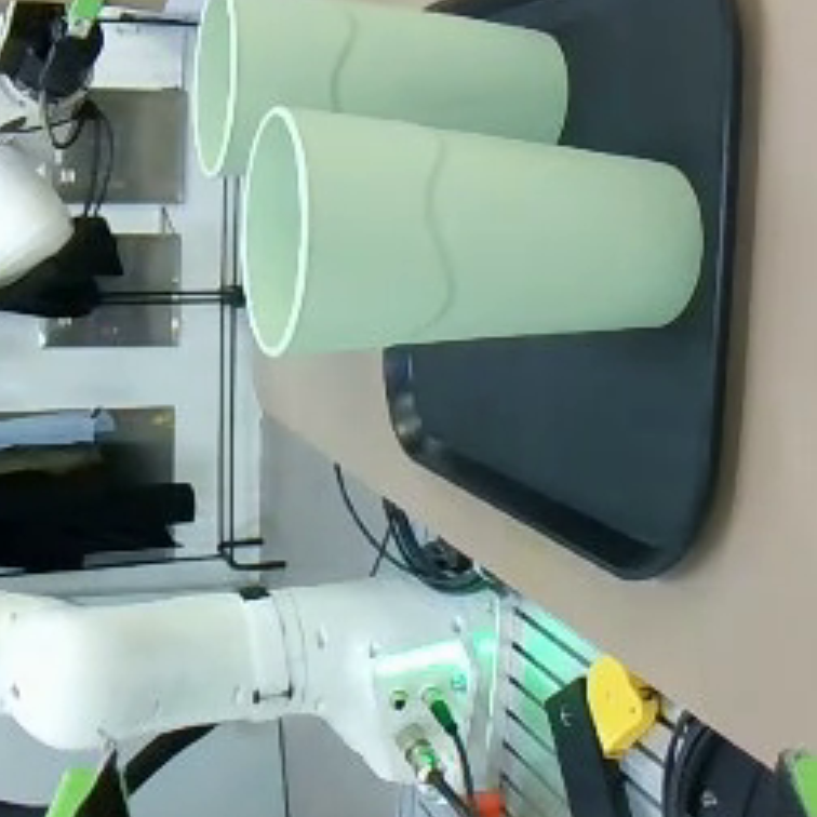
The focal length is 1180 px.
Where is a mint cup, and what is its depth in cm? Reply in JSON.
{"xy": [273, 43], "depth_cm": 45.2}
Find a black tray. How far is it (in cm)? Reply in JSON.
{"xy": [585, 432], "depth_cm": 52.2}
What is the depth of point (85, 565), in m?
4.03
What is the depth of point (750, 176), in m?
0.41
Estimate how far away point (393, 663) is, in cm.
94.3
